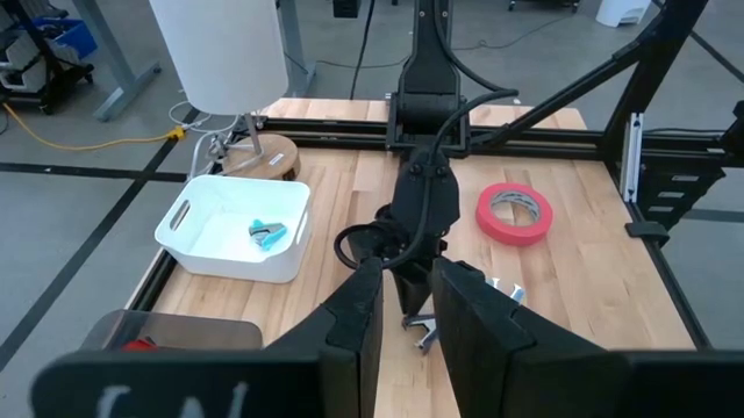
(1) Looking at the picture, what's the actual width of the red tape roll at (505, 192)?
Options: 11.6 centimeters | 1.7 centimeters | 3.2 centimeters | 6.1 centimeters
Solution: 11.6 centimeters
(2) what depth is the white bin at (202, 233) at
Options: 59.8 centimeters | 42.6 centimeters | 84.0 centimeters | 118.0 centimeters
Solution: 59.8 centimeters
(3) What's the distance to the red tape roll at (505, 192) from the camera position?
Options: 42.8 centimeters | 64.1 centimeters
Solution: 64.1 centimeters
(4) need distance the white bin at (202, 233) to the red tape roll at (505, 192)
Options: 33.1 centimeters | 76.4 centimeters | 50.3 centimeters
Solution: 50.3 centimeters
